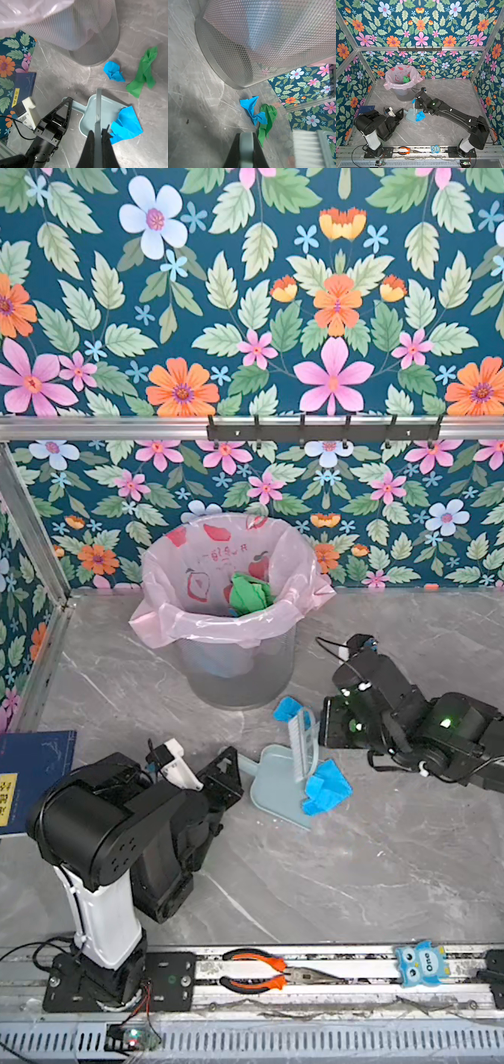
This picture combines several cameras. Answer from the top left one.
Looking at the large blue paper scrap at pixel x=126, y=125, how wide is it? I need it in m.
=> 0.077
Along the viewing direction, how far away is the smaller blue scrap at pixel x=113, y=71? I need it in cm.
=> 30.7
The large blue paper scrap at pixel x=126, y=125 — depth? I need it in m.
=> 0.260
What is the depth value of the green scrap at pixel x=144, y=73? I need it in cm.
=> 24.9
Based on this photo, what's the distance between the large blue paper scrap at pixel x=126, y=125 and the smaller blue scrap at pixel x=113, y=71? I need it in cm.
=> 15.1
